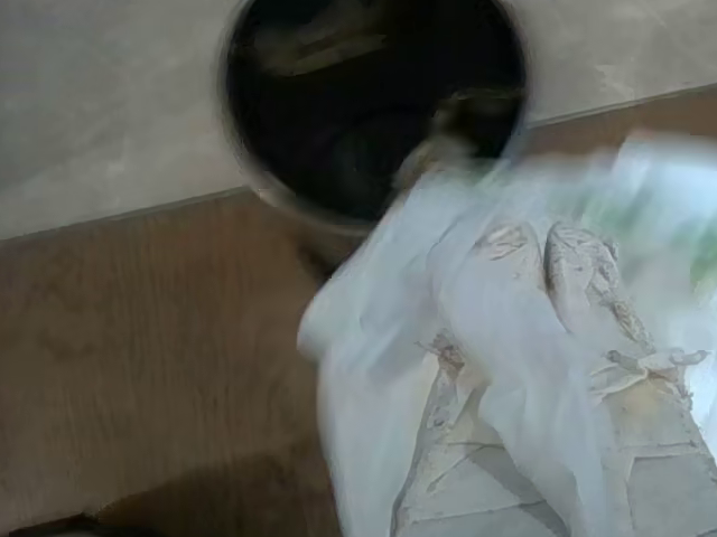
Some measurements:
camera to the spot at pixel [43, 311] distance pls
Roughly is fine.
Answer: 0.79m.
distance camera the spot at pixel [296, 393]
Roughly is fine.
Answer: It's roughly 0.74m from the lens.
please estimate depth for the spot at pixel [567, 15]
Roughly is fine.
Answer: Somewhere near 0.78m.
